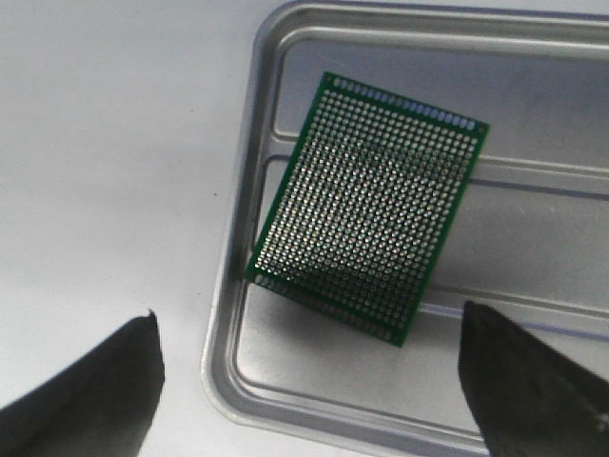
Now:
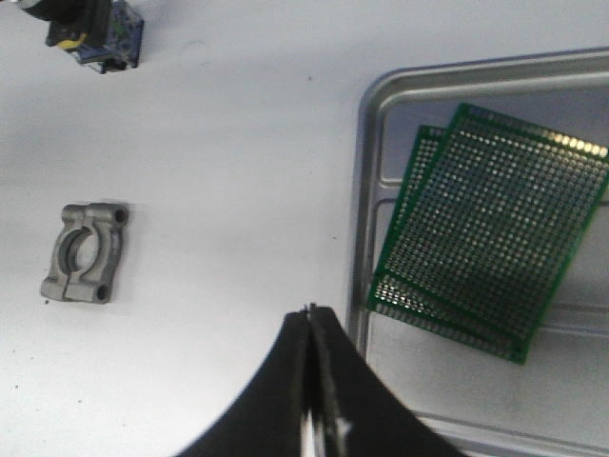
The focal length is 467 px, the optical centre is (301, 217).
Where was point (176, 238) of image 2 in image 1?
[16, 175]
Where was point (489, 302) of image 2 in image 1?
[375, 281]
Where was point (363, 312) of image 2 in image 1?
[242, 282]
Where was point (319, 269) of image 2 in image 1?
[195, 230]
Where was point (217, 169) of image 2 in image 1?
[73, 93]
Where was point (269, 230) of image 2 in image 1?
[138, 178]
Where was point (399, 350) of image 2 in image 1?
[277, 326]
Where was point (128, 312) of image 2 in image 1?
out of view
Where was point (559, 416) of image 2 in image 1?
[430, 400]
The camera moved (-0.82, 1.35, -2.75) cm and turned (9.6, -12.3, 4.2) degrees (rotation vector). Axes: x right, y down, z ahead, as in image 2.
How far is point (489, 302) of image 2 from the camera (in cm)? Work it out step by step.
Same point in image 1: (375, 281)
Lens distortion: small
Corrected for the turn = (375, 281) rotated by (-9.6, 12.3, -4.2) degrees = (497, 360)
Shift in y = 360 − 302 = 58 px
Pixels from centre = 360 − 217 = 143 px
Depth = (focal length × move down − pixels from centre × move ahead) / shift = (467 × 1.35 − 143 × (-2.75)) / 58 = (630.45 − (-393.25)) / 58 = 1023.7 / 58 = 17.7 cm
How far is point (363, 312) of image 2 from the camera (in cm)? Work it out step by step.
Same point in image 1: (242, 282)
Lens distortion: small
Corrected for the turn = (242, 282) rotated by (-9.6, 12.3, -4.2) degrees = (351, 365)
Shift in y = 365 − 312 = 53 px
Pixels from centre = 365 − 217 = 148 px
Depth = (focal length × move down − pixels from centre × move ahead) / shift = (467 × 1.35 − 148 × (-2.75)) / 53 = (630.45 − (-407)) / 53 = 1037.45 / 53 = 19.6 cm
